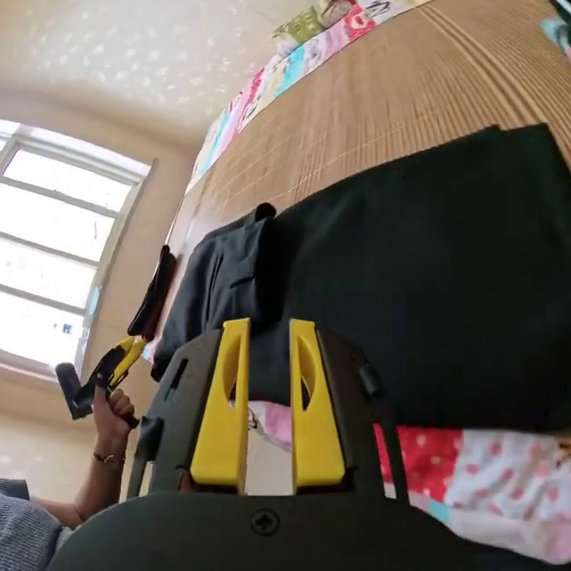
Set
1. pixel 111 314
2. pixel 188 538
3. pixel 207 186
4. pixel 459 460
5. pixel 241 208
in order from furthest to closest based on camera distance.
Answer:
1. pixel 111 314
2. pixel 207 186
3. pixel 241 208
4. pixel 459 460
5. pixel 188 538

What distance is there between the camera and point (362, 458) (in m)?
0.056

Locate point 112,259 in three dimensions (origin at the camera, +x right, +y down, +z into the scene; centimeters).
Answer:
(-123.3, -23.5, 154.7)

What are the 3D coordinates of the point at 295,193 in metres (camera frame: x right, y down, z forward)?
(0.017, -0.153, 0.408)

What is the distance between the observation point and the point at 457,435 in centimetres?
13.0

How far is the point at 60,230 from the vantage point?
1.428 metres

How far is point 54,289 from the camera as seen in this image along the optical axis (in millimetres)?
1365

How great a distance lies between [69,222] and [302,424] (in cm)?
225.4

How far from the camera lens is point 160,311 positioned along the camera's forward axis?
0.897 meters

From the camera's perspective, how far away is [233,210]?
0.616 meters

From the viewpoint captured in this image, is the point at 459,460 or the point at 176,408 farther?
the point at 459,460

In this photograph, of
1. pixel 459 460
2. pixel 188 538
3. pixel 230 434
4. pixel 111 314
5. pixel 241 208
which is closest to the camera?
pixel 188 538

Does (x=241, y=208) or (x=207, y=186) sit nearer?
(x=241, y=208)

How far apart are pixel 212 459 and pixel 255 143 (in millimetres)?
805

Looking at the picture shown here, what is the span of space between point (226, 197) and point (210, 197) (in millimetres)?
198

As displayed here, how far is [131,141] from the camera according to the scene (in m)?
1.650

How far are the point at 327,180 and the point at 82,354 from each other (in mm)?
1907

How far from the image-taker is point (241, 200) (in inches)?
23.46

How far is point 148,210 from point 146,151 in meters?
0.532

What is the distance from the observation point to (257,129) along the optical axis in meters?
0.740

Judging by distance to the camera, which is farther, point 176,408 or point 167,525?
point 176,408

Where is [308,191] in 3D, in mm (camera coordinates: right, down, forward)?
(37, -147, 380)

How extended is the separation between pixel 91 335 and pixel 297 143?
5.778 ft
